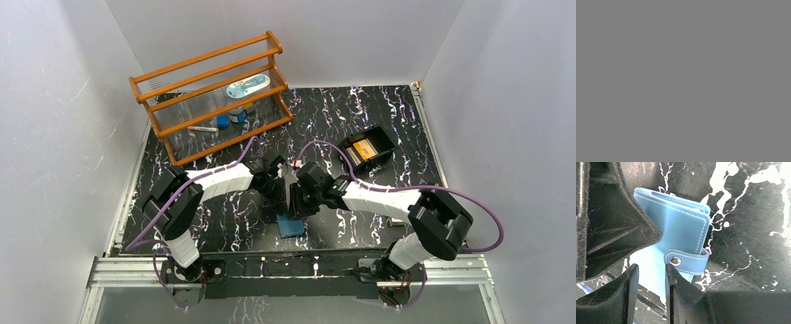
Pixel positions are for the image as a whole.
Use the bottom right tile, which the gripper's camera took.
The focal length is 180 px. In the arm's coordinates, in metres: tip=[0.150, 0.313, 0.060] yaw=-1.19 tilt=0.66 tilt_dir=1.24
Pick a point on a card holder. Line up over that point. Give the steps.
Card holder: at (678, 228)
Going straight down, the gripper lands at: (663, 256)
Error right in the image: about 0.012 m
Error up in the image: about 0.028 m
Image right, in the arm's axes = (cos(yaw), sin(yaw)) = (cos(-1.19), sin(-1.19)) = (0.372, -0.928)
Image up, in the arm's axes = (-sin(yaw), cos(yaw)) = (0.928, 0.372)
Move = error right * image right + error up * image up = 0.012 * (0.372, -0.928) + 0.028 * (0.928, 0.372) = (0.030, -0.001) m
Target = tip + move = (0.150, 0.313) + (0.030, -0.001) = (0.180, 0.312) m
Length of the move = sqrt(0.030^2 + (-0.001)^2) = 0.030 m
Lined up before the move (within 0.02 m)? 0.030 >= 0.02, so no
